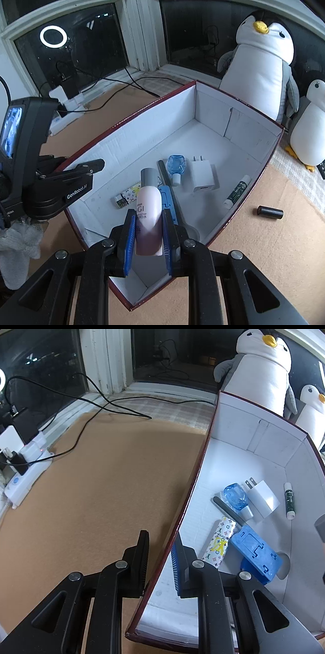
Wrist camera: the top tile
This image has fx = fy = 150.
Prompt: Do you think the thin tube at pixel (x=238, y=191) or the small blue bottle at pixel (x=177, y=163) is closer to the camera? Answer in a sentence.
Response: Out of the thin tube at pixel (x=238, y=191) and the small blue bottle at pixel (x=177, y=163), closest to the camera is the thin tube.

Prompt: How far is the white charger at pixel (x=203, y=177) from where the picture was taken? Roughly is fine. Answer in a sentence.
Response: The depth of the white charger at pixel (x=203, y=177) is 0.24m.

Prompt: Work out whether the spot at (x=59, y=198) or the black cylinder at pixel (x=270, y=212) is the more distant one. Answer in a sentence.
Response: Of the two, the spot at (x=59, y=198) and the black cylinder at pixel (x=270, y=212), the farther is the black cylinder at pixel (x=270, y=212).

